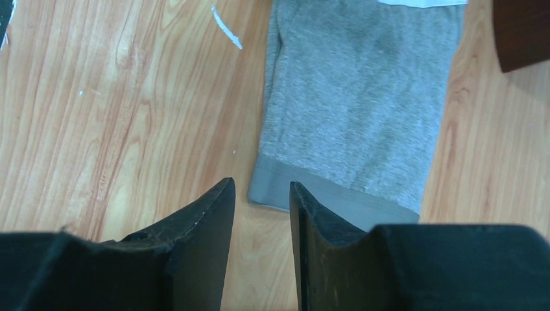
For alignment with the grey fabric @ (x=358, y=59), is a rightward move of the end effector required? yes
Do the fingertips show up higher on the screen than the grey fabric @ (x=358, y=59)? no
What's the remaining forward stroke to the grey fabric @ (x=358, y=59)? 4.9 in
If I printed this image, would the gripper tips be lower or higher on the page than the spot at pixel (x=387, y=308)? higher
